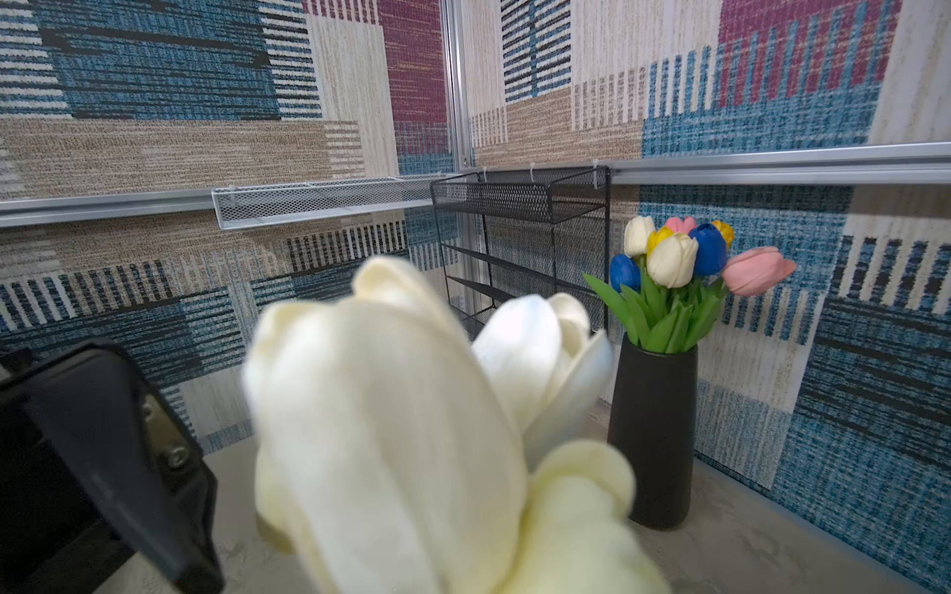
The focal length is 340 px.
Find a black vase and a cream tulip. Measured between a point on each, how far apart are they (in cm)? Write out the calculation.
Black vase: at (655, 386), depth ~ 35.1 cm
Cream tulip: at (671, 258), depth ~ 28.1 cm
Offset across the image ~ 12.2 cm
Depth offset = 35.1 - 28.1 = 7.0 cm
Total distance = sqrt(offset across the image**2 + depth offset**2) = sqrt(12.2**2 + 7.0**2) = 14.1 cm
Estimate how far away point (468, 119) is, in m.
0.757
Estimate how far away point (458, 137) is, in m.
0.775
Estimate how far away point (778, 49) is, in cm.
33.9
